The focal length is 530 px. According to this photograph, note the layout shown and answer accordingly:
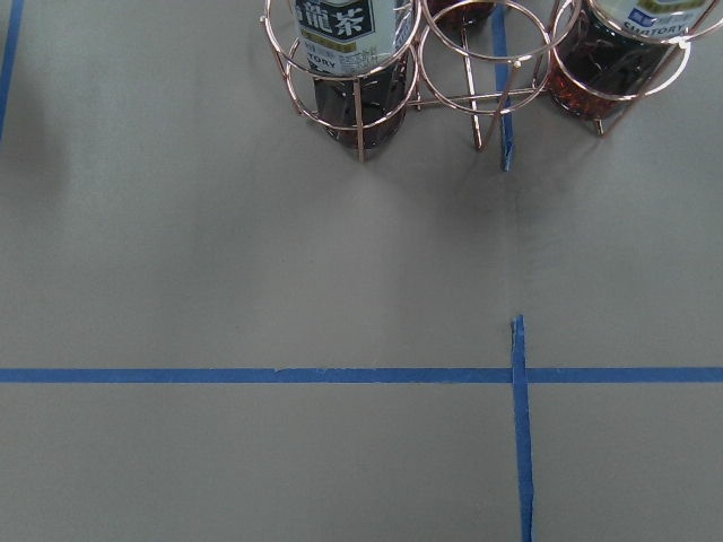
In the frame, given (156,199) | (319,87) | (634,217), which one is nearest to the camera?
(319,87)

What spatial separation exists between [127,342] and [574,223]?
33.3 cm

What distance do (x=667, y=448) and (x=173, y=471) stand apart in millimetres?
330

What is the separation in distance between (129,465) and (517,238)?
0.315m

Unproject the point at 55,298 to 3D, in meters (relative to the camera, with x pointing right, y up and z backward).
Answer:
(-0.227, -0.018, -0.390)

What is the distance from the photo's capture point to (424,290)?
0.373m

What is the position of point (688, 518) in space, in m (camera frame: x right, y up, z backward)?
(0.208, -0.156, -0.332)

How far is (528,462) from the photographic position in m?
0.346

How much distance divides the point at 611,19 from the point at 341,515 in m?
0.343

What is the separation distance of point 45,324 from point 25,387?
47 millimetres

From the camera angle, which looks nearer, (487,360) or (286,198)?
(487,360)

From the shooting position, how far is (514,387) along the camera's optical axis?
35.6 centimetres

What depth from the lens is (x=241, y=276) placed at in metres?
0.384

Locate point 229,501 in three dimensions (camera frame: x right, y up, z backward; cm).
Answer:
(-8.9, -15.4, -35.4)

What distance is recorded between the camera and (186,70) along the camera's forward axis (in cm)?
42.0

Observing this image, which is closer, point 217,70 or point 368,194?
point 368,194

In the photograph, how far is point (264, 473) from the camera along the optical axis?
0.356 metres

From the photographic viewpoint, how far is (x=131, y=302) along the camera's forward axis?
1.265 ft

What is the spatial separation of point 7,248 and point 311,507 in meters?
0.299

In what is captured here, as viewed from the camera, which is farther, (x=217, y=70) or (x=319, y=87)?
(x=217, y=70)

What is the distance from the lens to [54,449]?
368mm

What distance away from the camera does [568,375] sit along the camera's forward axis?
35.5 cm

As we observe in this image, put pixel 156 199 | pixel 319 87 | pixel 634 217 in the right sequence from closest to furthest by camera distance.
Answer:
pixel 319 87, pixel 634 217, pixel 156 199
